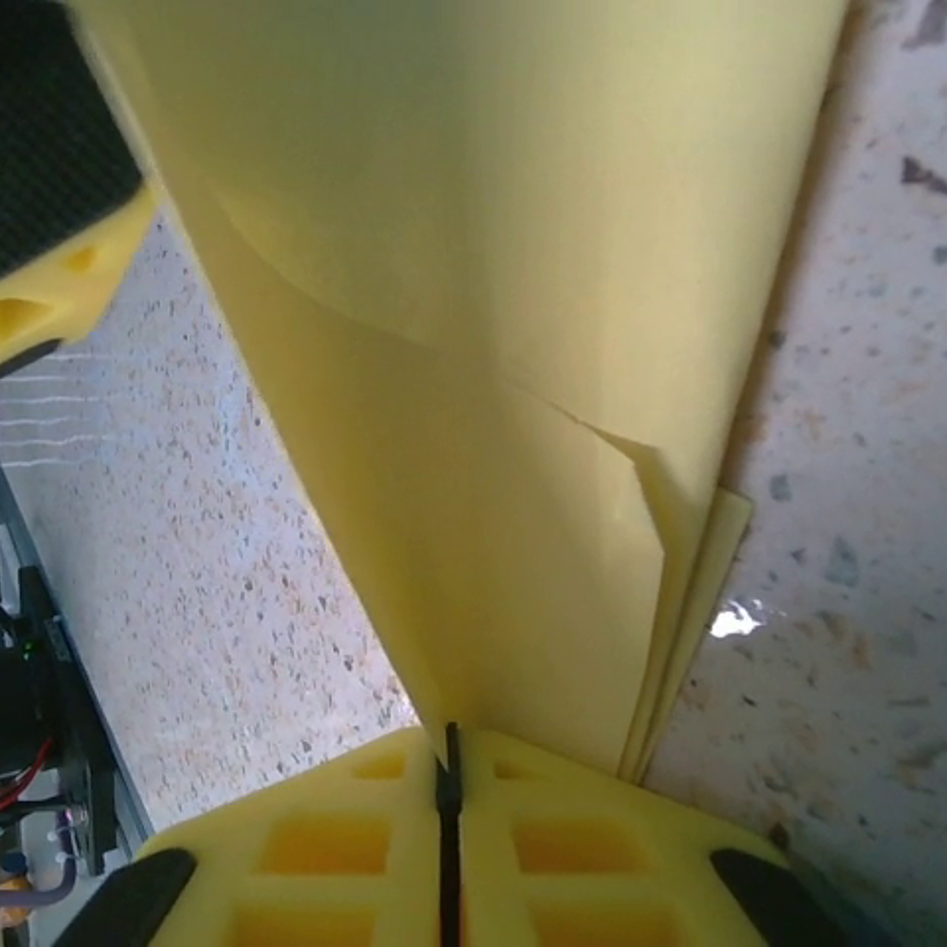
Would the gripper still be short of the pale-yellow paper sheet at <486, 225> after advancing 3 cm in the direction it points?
no
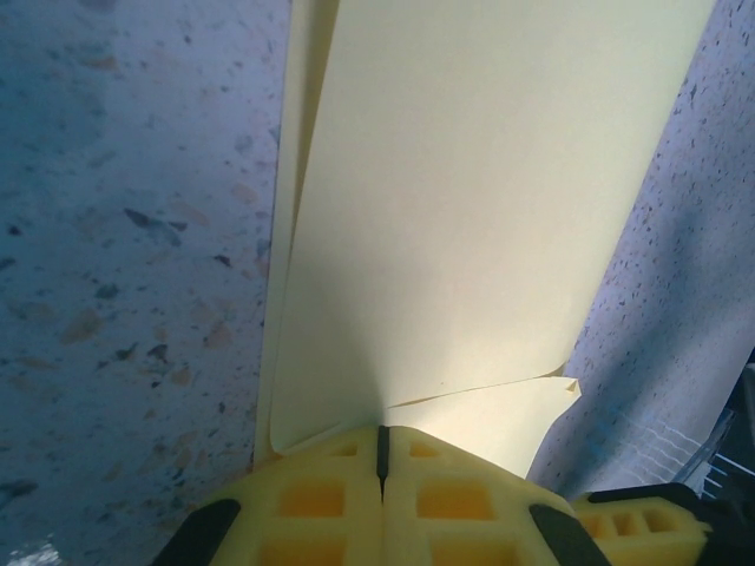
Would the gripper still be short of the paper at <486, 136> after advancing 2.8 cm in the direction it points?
no
